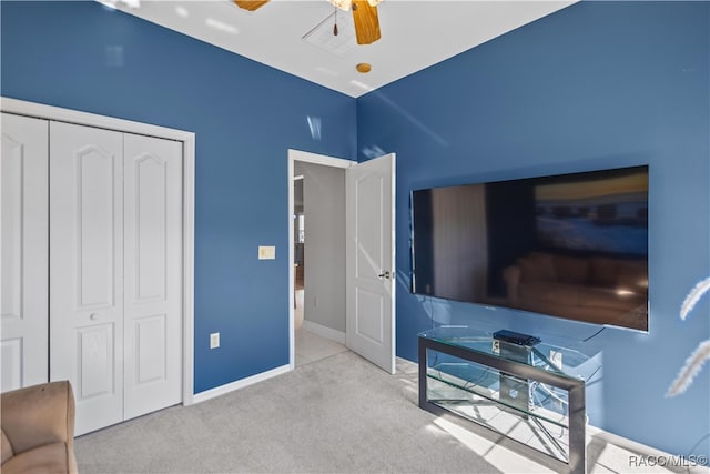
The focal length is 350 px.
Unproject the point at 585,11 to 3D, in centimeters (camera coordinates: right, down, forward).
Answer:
(152, -149, 234)

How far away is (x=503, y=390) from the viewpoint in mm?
2396

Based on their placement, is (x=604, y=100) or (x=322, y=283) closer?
(x=604, y=100)

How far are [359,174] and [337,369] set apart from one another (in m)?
1.94

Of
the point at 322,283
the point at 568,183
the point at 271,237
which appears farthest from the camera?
the point at 322,283

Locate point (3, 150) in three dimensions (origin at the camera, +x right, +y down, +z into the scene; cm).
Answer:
(-203, -50, 205)

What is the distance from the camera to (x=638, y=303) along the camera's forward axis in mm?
2025

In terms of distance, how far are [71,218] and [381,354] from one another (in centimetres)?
265

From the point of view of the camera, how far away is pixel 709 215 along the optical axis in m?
1.92

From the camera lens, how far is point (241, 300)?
306cm

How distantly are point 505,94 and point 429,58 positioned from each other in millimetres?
771

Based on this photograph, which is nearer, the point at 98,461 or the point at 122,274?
the point at 98,461

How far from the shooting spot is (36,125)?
7.04ft

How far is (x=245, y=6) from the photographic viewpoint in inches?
81.0

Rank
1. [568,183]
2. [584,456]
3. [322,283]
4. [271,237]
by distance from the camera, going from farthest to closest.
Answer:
[322,283]
[271,237]
[568,183]
[584,456]

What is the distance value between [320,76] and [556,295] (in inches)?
110

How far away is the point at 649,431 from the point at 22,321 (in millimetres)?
3819

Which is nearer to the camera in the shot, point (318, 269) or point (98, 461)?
point (98, 461)

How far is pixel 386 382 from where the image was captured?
3.09m

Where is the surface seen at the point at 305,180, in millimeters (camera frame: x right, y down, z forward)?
(-670, -768, 4797)

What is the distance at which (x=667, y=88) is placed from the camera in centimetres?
205

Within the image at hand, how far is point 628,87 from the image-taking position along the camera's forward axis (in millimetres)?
2184

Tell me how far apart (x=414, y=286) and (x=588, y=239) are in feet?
4.70
